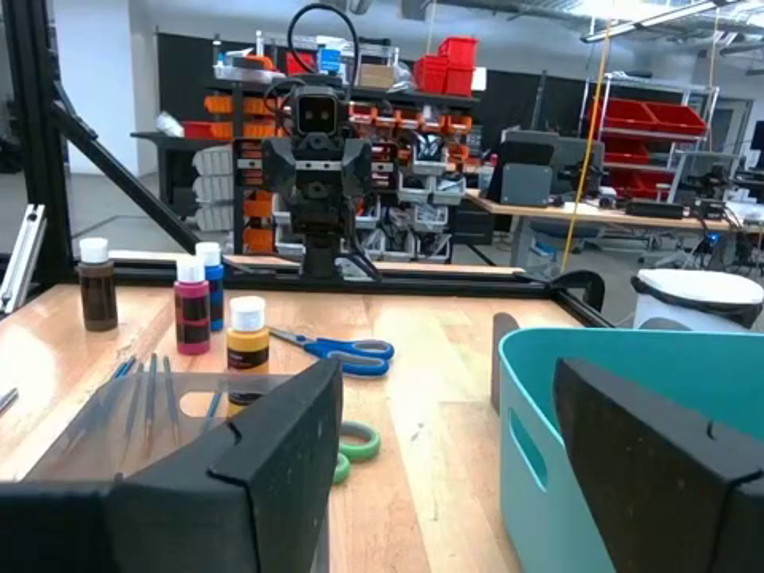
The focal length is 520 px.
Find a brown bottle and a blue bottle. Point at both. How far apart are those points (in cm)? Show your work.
Brown bottle: at (96, 269), depth: about 54.4 cm
Blue bottle: at (209, 249), depth: about 56.7 cm
Difference in the image plane: about 11.5 cm
Depth difference = 56.7 - 54.4 = 2.3 cm
Distance = sqrt(difference in the image plane^2 + depth difference^2) = sqrt(11.5^2 + 2.3^2) = 11.7 cm
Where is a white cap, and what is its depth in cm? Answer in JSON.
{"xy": [247, 312], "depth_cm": 42.3}
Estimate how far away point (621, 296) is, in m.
3.695
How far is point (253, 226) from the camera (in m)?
2.774
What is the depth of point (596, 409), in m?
0.087
